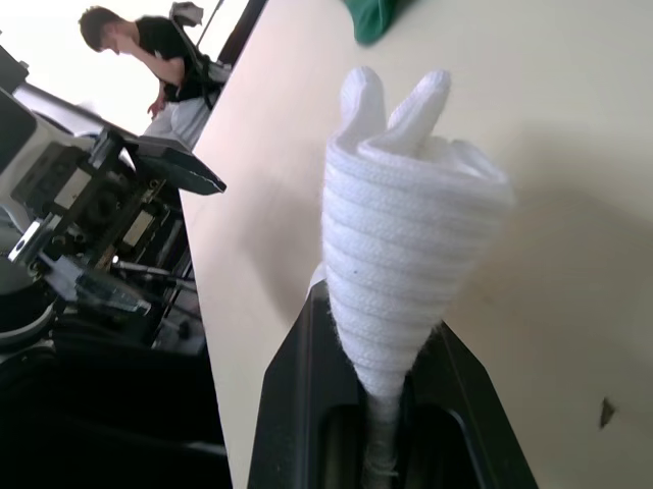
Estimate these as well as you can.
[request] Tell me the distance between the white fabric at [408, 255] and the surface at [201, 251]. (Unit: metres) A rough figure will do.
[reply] Just about 0.39 metres.
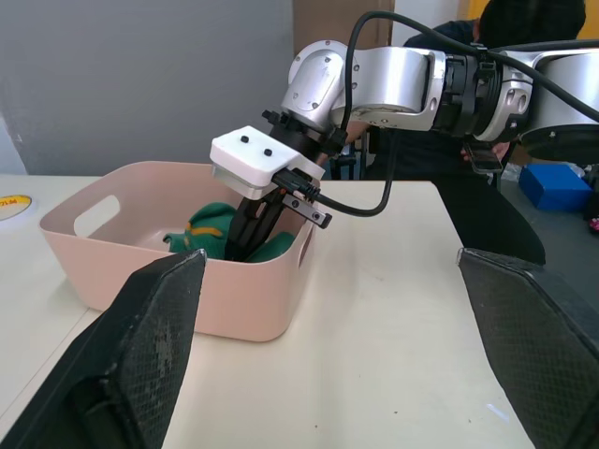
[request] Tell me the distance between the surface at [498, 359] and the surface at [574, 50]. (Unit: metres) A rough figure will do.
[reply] Just about 0.27 metres.
